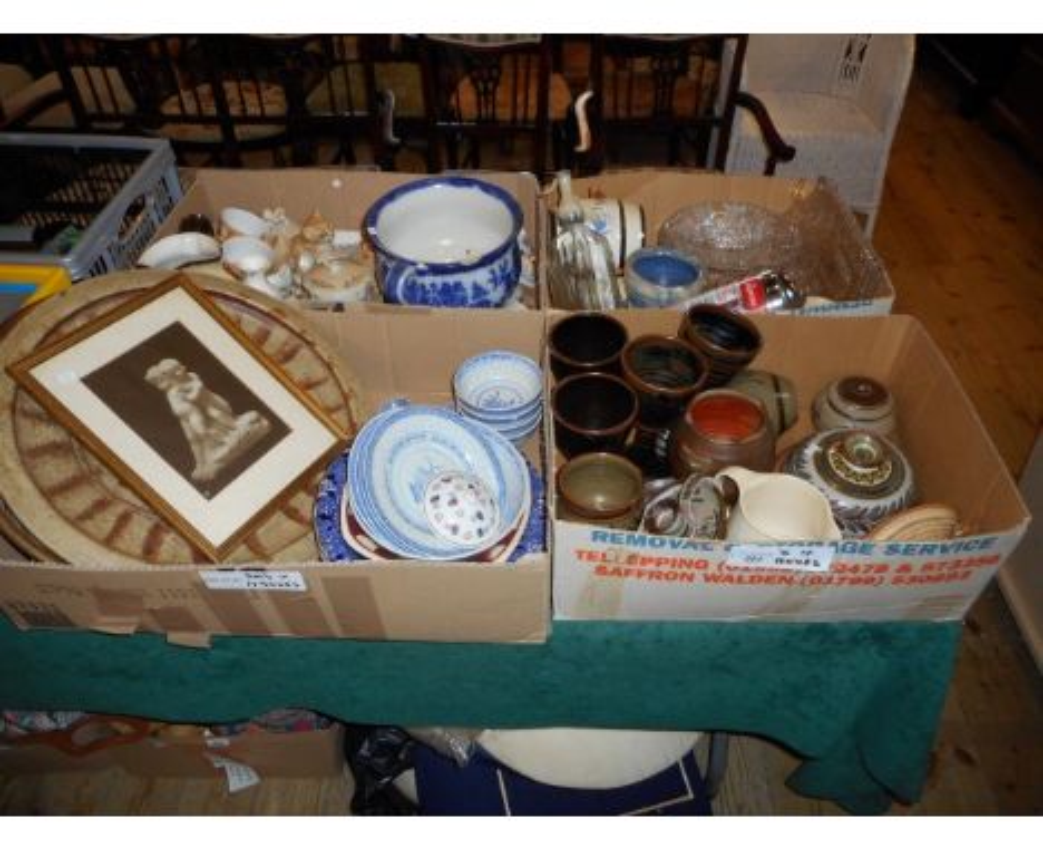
Q1. how long is the cardboard box seen at (854, 565)
Report lengths in centimeters.
A1. 53.0

Q2. how long is the decorative charger plate seen at (355, 552)
Report lengths in centimeters.
A2. 26.5

Q3. How long would a straight line from the cardboard box seen at (854, 565) to the decorative charger plate seen at (355, 552) be, in centimeters?
A3. 55.0

